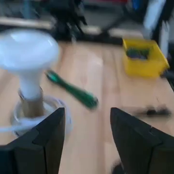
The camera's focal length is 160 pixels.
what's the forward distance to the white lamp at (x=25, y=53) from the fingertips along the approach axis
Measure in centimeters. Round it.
11
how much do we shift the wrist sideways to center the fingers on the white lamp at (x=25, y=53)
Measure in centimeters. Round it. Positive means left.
7
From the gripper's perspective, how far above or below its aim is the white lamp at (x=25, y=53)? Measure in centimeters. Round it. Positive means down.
-3
